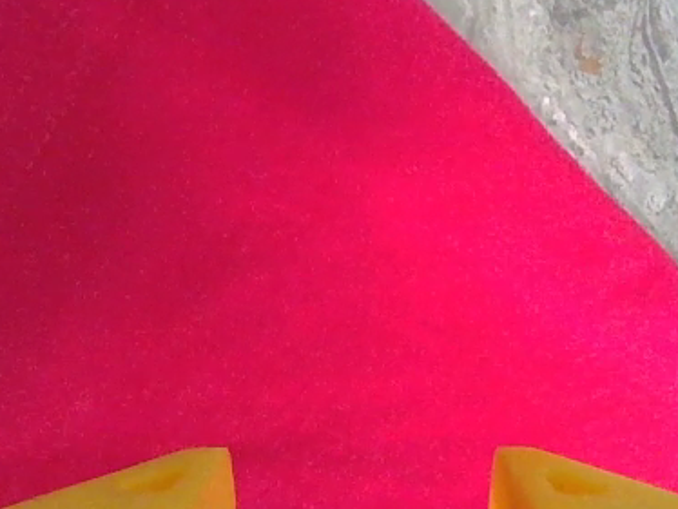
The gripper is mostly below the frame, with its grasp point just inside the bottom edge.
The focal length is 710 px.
What's the straight-line gap from fingertip to the red cloth at [138, 178]? Use centimeters. Leave out the unit. Answer: 6.2
